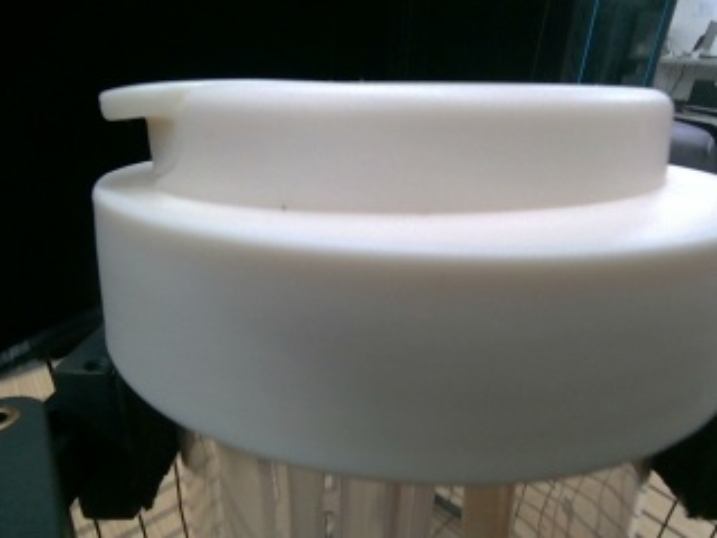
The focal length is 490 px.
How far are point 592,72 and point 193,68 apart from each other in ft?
3.388

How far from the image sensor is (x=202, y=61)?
95.8 centimetres

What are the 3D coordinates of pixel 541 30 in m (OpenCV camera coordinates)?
(0.396, -0.519, 1.054)

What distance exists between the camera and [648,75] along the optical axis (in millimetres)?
1531

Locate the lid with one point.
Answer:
(431,279)

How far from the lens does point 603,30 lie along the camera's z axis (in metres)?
1.260

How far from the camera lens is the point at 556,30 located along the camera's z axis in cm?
106.8

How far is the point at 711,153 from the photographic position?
8.140 feet

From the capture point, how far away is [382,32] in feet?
4.129

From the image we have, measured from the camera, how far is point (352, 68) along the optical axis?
124.9cm

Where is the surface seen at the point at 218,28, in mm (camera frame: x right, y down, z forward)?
(-278, -479, 962)

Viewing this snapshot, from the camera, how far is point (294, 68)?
113.3 cm

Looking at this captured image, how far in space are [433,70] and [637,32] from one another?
65.6 cm
